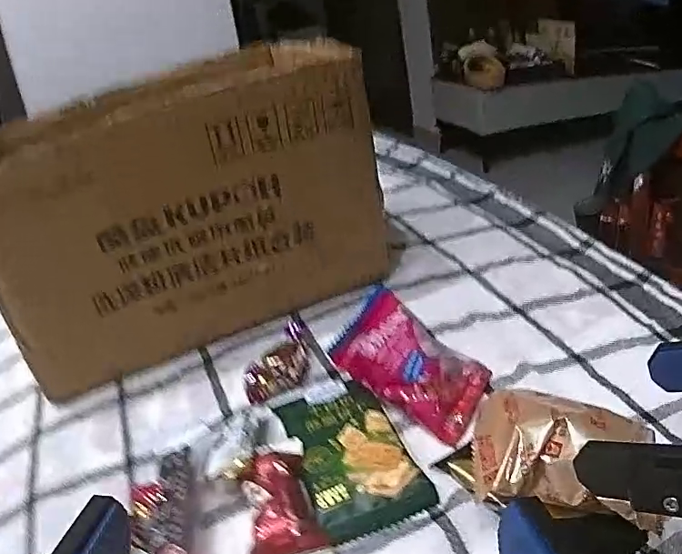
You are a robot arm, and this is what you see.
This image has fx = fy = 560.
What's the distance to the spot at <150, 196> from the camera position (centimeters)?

27.7 cm

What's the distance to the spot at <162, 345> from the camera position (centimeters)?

31.9 cm

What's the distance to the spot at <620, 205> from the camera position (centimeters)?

52.8 cm

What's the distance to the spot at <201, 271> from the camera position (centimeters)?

30.9 cm

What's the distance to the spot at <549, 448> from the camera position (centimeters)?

18.0 cm

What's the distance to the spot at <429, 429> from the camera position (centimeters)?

25.5 cm

